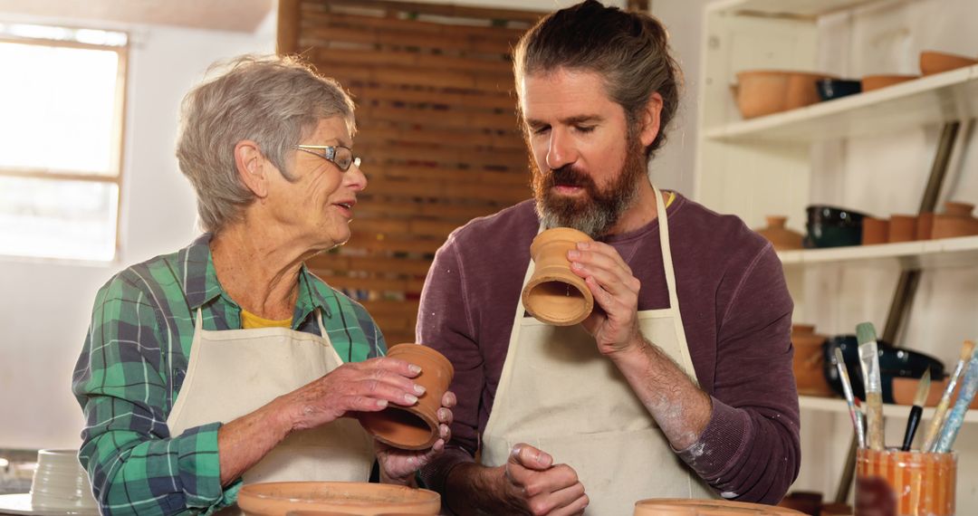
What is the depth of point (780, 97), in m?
3.418
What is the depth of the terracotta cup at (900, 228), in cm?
293.4
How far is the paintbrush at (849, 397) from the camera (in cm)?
145.1
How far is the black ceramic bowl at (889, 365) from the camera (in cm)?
290.8
